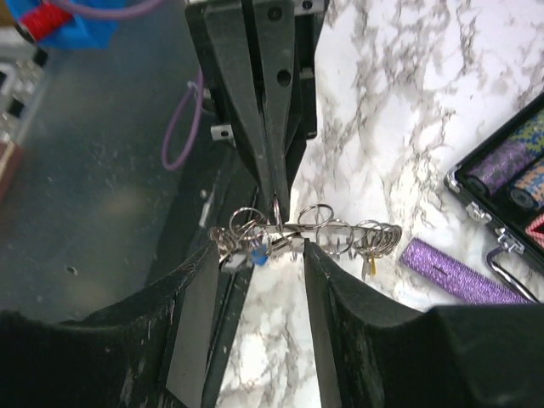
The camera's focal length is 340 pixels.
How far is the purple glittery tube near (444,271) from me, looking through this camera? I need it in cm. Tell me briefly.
37.6 cm, roughly.

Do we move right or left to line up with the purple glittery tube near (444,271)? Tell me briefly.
It's right for the purple glittery tube near (444,271).

